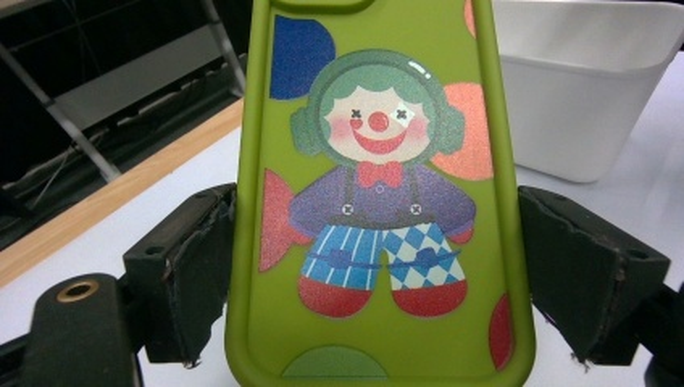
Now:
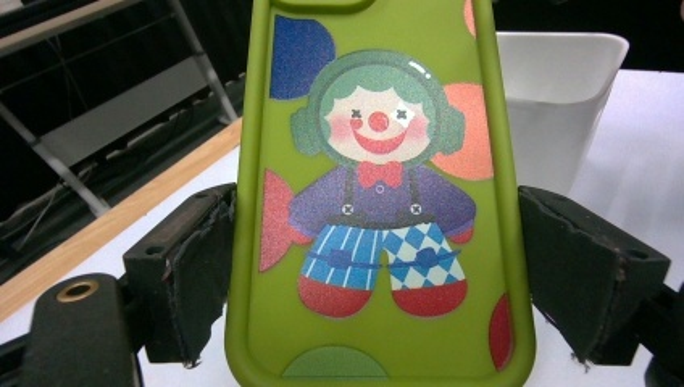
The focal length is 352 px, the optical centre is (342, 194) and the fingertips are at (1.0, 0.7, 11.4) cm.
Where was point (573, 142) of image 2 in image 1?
[627, 113]
